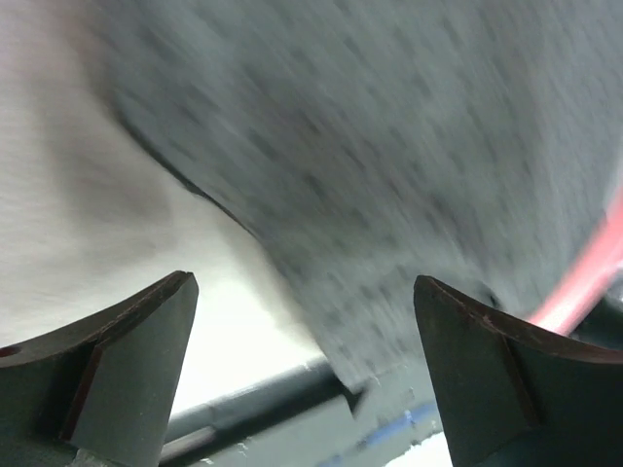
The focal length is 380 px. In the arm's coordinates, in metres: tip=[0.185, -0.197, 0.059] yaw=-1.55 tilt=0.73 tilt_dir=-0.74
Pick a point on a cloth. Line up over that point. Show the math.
Cloth: pixel (390, 141)
Where the gripper would land: (252, 242)
Gap right in the image: about 0.080 m
Gap up in the image: about 0.044 m
Image right, in the arm's axes = (cos(yaw), sin(yaw)) = (cos(-1.55), sin(-1.55)) = (0.021, -1.000)
Image up, in the arm's axes = (-sin(yaw), cos(yaw)) = (1.000, 0.021)
Move = gap right * image right + gap up * image up = 0.080 * (0.021, -1.000) + 0.044 * (1.000, 0.021) = (0.046, -0.079) m
Target = tip + move = (0.185, -0.197) + (0.046, -0.079) = (0.231, -0.276) m
Length of the move = sqrt(0.046^2 + (-0.079)^2) = 0.091 m
Lined up before moving (within 0.02 m)? 0.091 >= 0.02, so no
